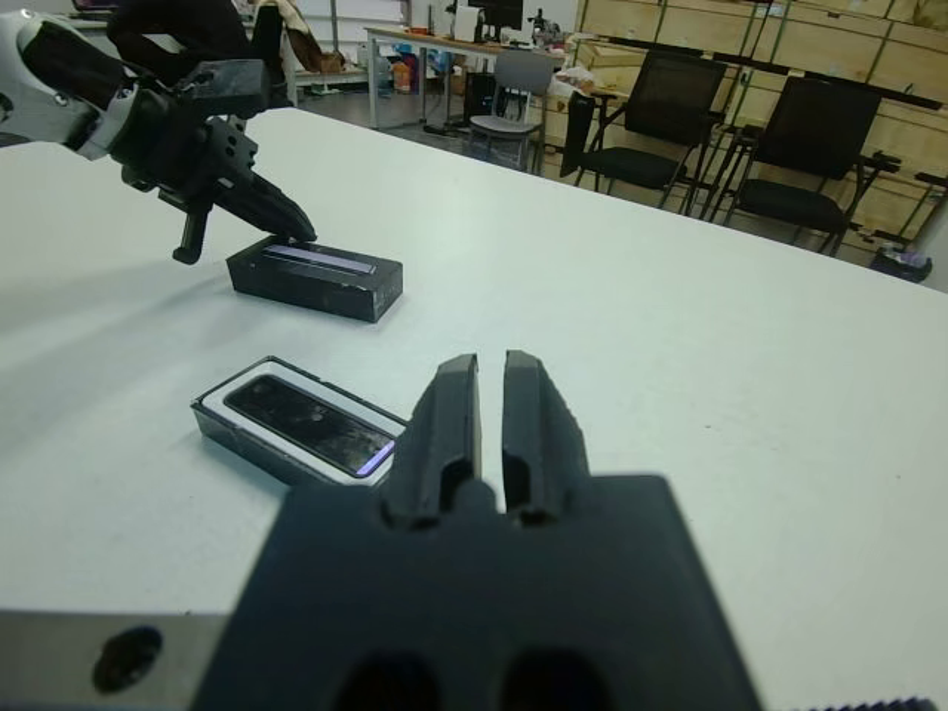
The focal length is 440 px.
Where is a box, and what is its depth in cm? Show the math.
Location: (341, 282)
Edge pixels: (229, 257), (398, 295)
Span in the image = sqrt((398 - 229)^2 + (295 - 257)^2) = 173 px
Real span ≈ 12.6 cm
Depth = focal length * real span / span in the image = 440 * 12.6 / 173 = 32.0 cm
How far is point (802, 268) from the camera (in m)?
0.489
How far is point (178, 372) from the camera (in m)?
0.259
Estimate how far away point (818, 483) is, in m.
0.245
